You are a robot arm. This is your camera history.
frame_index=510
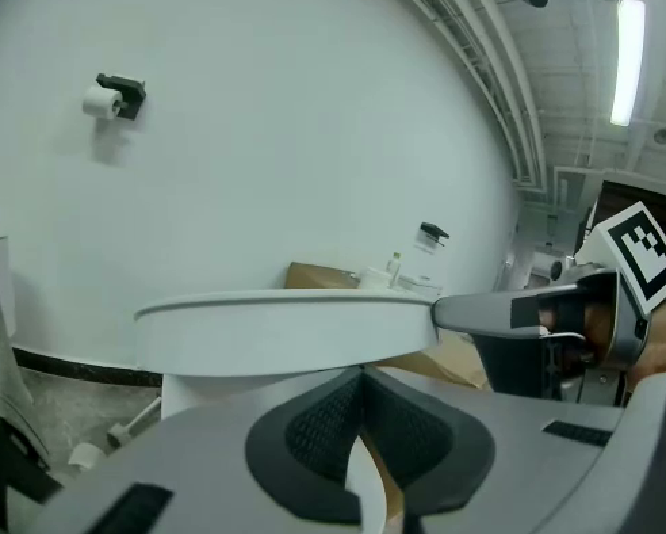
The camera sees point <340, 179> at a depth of 0.91 m.
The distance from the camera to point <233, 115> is 0.61 m.
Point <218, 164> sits 0.65 m from the camera.
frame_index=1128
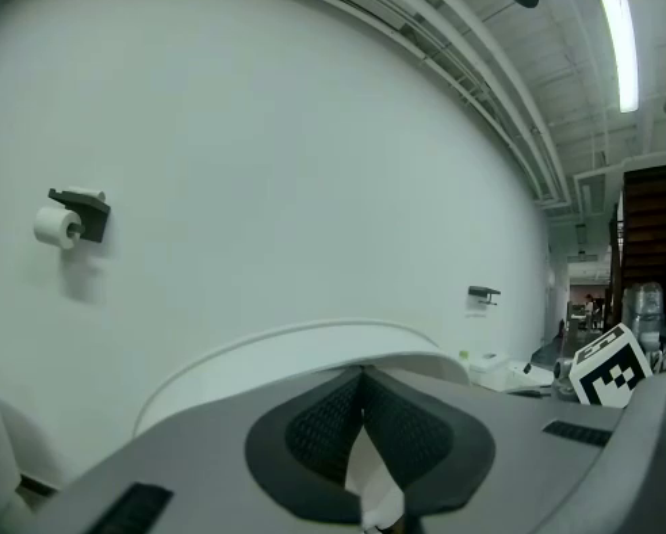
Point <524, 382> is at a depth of 0.95 m.
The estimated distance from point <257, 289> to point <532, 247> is 2.83 m.
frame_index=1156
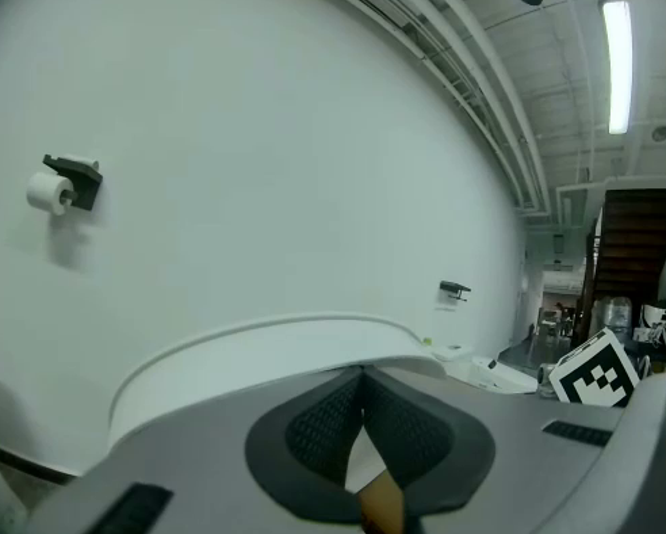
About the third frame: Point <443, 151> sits 1.14 m from the camera.
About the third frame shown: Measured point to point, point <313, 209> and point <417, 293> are 0.71 m apart.
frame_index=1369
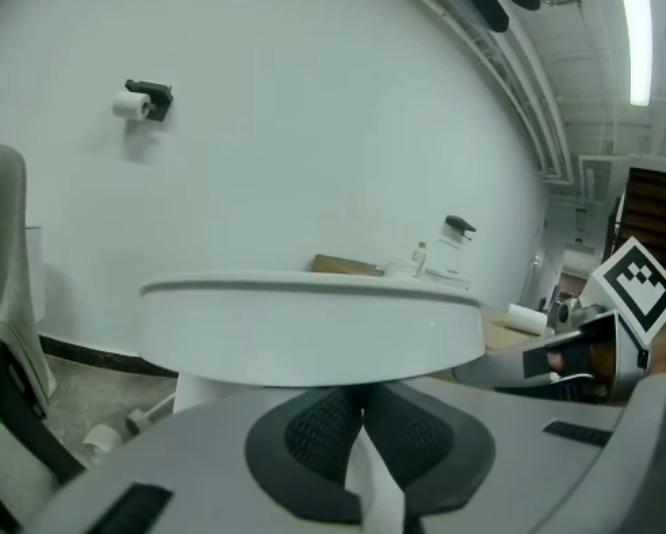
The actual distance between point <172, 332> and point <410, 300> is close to 0.12 m.
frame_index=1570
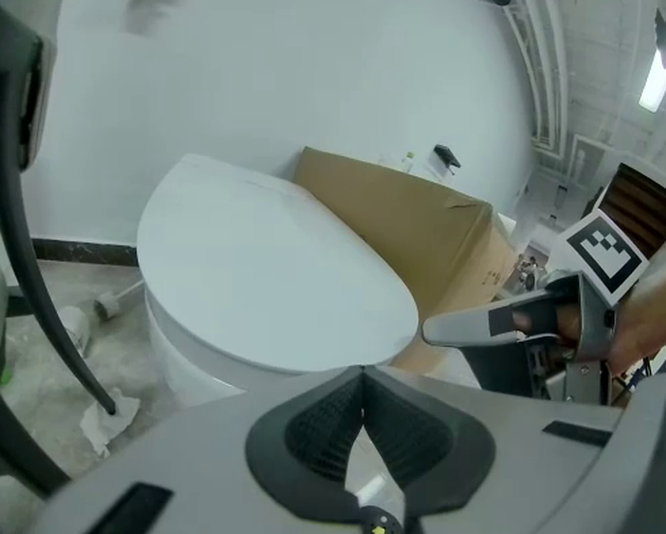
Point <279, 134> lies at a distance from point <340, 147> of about 0.30 m.
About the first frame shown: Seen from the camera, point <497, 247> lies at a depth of 2.41 m.
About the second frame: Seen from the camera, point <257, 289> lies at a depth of 0.56 m.
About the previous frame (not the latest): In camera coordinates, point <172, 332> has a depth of 0.09 m.
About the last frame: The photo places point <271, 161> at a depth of 0.80 m.
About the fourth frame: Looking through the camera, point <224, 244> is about 0.74 m away.
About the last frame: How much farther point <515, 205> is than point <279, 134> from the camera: 1.96 m.
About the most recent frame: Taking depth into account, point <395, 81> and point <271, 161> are 0.76 m apart.
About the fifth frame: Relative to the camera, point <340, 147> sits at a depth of 0.90 m.
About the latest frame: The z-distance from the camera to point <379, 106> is 0.86 m.
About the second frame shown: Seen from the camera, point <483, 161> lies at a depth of 1.25 m.
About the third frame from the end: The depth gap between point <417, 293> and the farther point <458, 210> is 0.22 m.
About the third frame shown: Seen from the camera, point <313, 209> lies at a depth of 0.71 m.
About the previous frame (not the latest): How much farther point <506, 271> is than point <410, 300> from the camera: 1.84 m.
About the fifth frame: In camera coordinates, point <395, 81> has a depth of 0.80 m.
